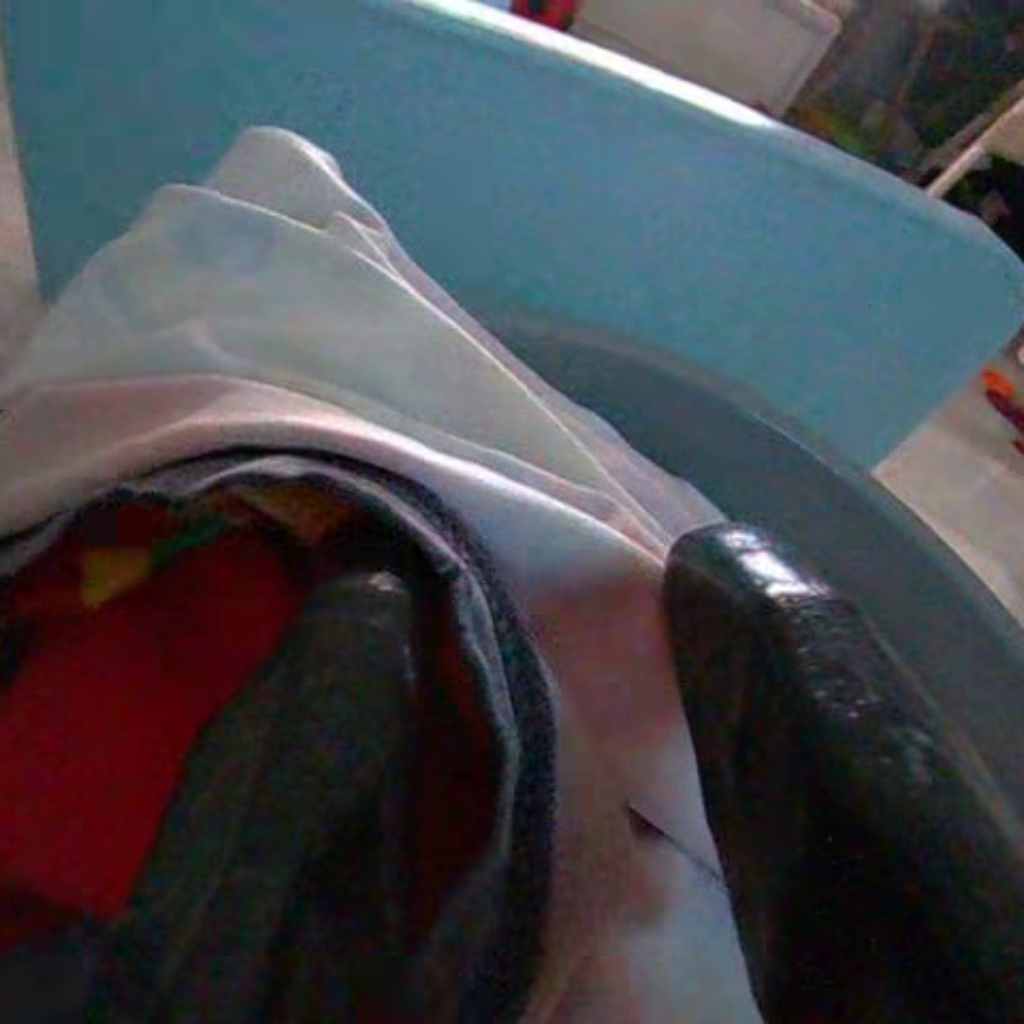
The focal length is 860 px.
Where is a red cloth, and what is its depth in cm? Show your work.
Position in the image: (62, 784)
Endpoints: (15, 878), (213, 544)
Apparent span = sqrt((213 - 15)^2 + (878 - 544)^2) = 388 px
True span: about 4.4 cm
Depth = focal length * true span / apparent span = 860 * 4.4 / 388 = 9.8 cm
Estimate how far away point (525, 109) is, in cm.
27.0
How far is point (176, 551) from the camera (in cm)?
10.4
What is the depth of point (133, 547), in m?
0.104
